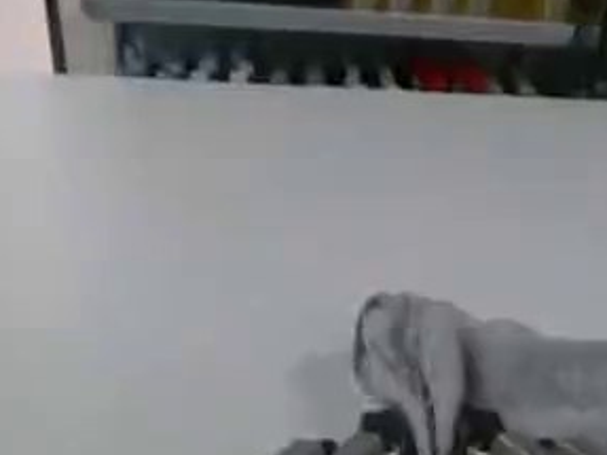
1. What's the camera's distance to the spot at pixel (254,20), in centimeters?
126.0 centimeters
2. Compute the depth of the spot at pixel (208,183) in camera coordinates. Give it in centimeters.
40.2 centimeters
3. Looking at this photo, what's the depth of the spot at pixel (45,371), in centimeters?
25.0 centimeters
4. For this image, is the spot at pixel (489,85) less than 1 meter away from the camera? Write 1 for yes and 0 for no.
0
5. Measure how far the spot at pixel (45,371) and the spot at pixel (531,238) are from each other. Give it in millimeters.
236 millimeters
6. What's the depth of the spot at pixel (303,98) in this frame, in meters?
0.552 meters
